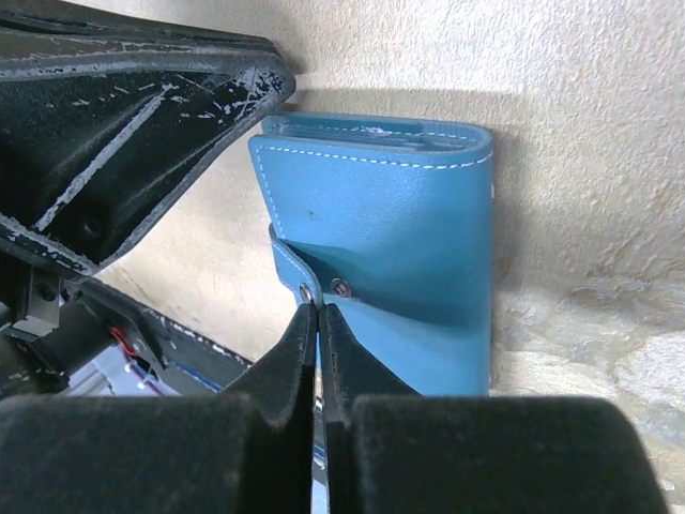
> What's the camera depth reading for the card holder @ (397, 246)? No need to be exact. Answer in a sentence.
In this image, the depth of the card holder @ (397, 246) is roughly 126 mm.
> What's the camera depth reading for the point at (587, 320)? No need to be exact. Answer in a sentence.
In this image, the depth of the point at (587, 320) is roughly 129 mm.
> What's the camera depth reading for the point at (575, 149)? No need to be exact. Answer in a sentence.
In this image, the depth of the point at (575, 149) is roughly 105 mm.
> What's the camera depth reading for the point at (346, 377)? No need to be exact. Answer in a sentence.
In this image, the depth of the point at (346, 377) is roughly 86 mm.
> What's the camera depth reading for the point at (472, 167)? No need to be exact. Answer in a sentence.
In this image, the depth of the point at (472, 167) is roughly 107 mm.
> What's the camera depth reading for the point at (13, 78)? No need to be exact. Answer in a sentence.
In this image, the depth of the point at (13, 78) is roughly 95 mm.
